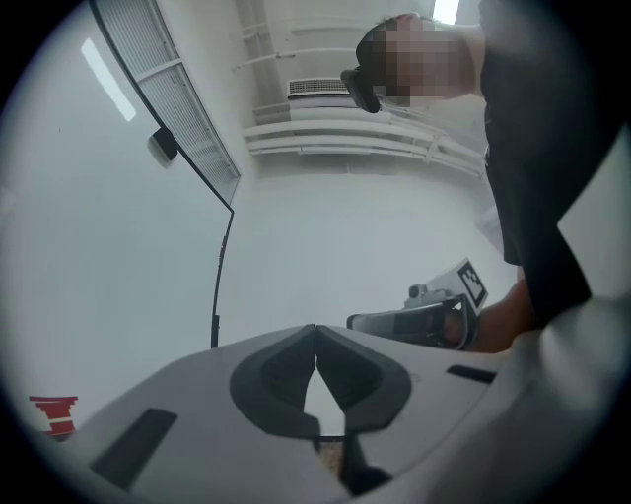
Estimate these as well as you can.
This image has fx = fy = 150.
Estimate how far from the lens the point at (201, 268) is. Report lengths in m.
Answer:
0.563 meters
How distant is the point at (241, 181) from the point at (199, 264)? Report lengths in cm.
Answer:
114.3 centimeters
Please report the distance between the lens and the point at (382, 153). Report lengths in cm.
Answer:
142.9 centimeters
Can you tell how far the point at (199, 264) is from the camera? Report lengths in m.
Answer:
0.551 meters
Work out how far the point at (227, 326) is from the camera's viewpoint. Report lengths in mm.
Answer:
1082 millimeters
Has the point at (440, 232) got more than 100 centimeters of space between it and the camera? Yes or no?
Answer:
yes
